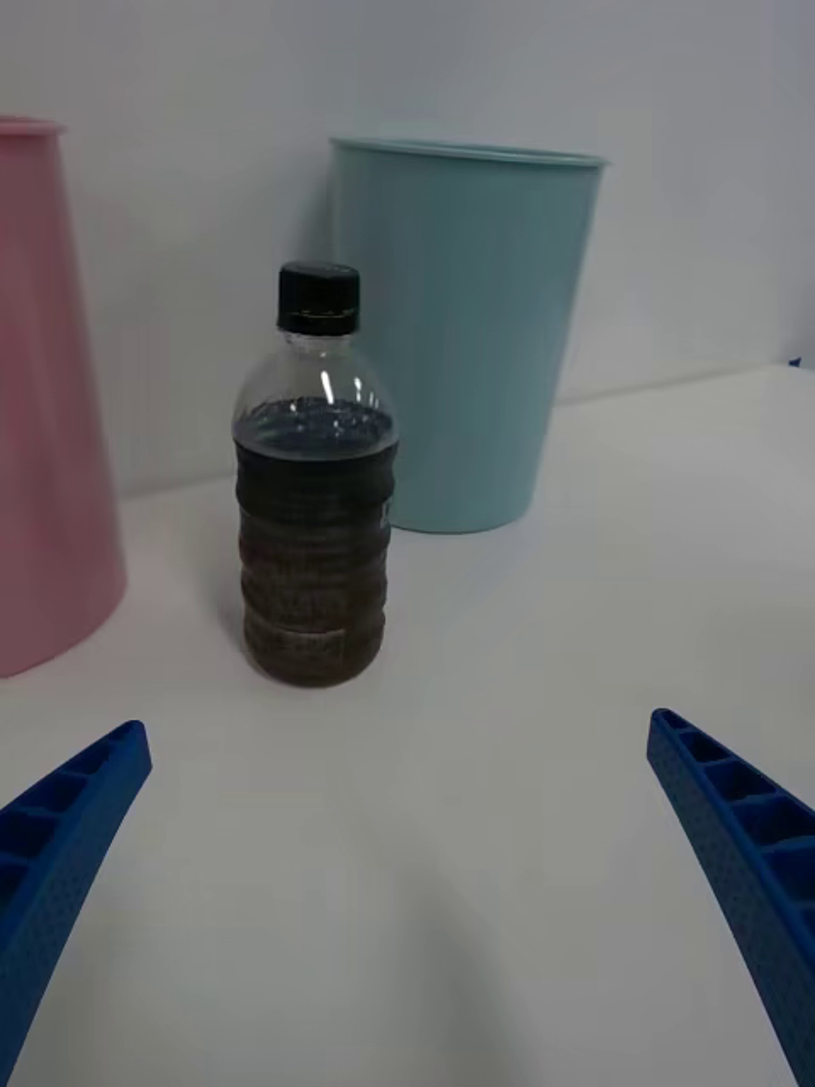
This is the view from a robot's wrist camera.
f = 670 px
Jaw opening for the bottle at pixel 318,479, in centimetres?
About 6 centimetres.
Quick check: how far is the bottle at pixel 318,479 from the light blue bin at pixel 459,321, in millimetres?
About 164 millimetres.
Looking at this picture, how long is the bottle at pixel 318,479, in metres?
About 0.18 metres.
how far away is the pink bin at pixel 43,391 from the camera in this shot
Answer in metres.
About 0.27 metres.
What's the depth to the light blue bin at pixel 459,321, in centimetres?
About 37 centimetres.
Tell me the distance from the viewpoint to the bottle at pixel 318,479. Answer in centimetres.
About 26 centimetres.
